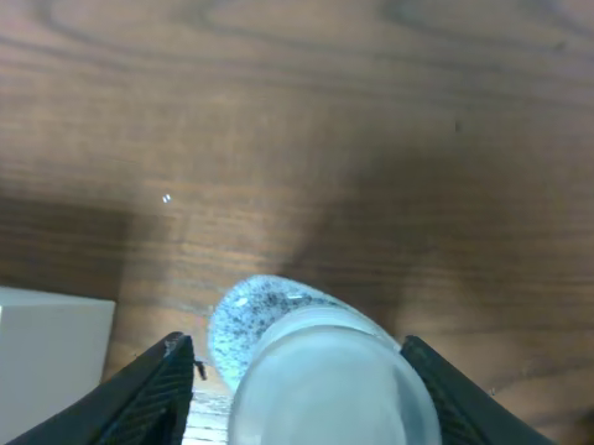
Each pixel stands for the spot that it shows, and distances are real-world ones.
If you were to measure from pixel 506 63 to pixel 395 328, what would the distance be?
0.591ft

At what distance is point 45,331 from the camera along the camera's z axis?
16.8 centimetres

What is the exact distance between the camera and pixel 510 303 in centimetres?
22.6

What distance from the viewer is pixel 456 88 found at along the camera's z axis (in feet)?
0.825

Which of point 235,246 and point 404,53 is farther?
point 404,53

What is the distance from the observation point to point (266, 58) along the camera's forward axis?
10.20 inches

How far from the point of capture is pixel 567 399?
8.47 inches

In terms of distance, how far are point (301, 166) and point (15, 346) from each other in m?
0.166

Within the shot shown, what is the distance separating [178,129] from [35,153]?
93mm

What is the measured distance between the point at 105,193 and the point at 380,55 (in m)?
0.194

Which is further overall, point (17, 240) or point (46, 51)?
point (46, 51)

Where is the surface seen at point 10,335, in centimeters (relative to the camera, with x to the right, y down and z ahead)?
(-10.8, 4.3, 14.8)

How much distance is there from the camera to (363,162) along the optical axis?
244 mm

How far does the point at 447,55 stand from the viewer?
256 millimetres

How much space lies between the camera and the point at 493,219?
23.5 centimetres

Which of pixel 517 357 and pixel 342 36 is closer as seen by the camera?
pixel 517 357

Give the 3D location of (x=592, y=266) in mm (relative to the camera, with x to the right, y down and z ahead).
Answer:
(167, 25, 228)
